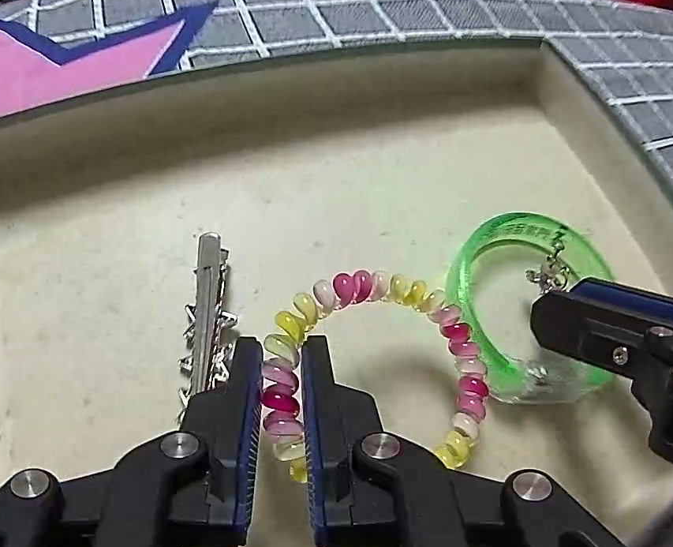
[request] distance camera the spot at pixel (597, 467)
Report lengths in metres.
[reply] Its depth is about 0.152 metres.
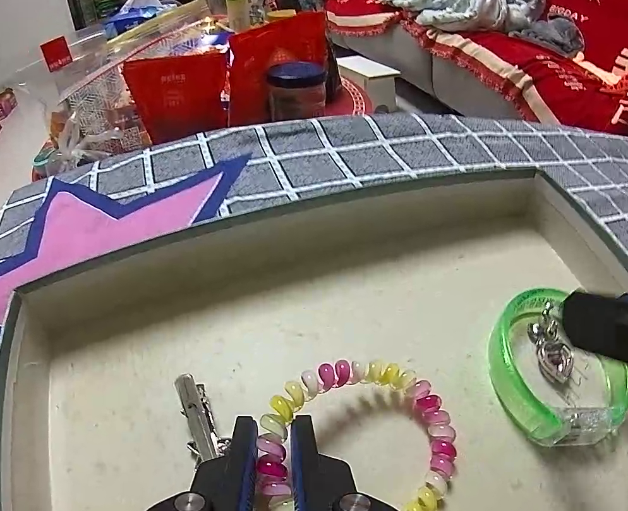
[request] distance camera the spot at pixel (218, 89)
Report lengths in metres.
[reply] Its depth is about 0.521 metres.
